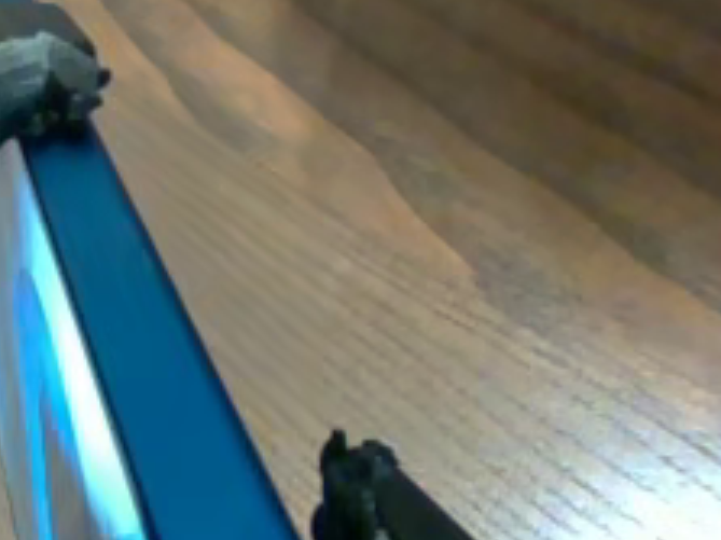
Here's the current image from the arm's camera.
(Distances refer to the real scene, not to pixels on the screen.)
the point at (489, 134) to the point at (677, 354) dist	49 millimetres
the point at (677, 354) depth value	181 millimetres
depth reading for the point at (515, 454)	196 millimetres
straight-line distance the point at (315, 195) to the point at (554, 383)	62 millimetres
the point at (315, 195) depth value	224 millimetres
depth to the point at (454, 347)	204 millimetres
